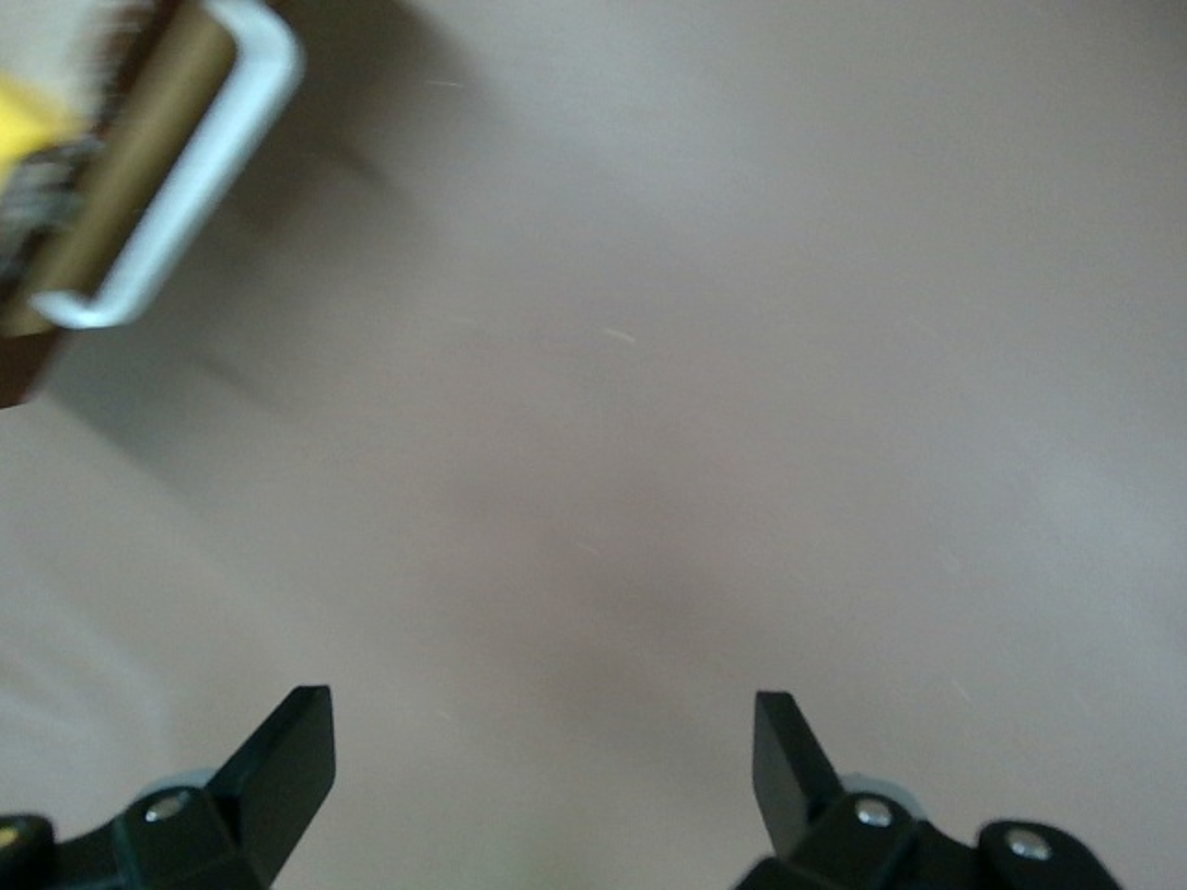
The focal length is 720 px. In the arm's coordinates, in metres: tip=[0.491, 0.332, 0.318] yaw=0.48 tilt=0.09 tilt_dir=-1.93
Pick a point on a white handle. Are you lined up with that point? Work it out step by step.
White handle: at (266, 73)
Where the gripper would land: (610, 451)
Error right in the image ~ -0.136 m
Error up in the image ~ 0.193 m
Image right, in the arm's axes = (cos(yaw), sin(yaw)) = (cos(0.48), sin(0.48)) = (0.887, 0.462)
Image up, in the arm's axes = (-sin(yaw), cos(yaw)) = (-0.462, 0.887)
Move = error right * image right + error up * image up = -0.136 * (0.887, 0.462) + 0.193 * (-0.462, 0.887) = (-0.210, 0.108) m
New position = tip + move = (0.491, 0.332) + (-0.210, 0.108) = (0.281, 0.440) m
Distance to move = sqrt((-0.210)**2 + 0.108**2) = 0.236 m
Lined up (within 0.02 m)? 0.236 >= 0.02, so no
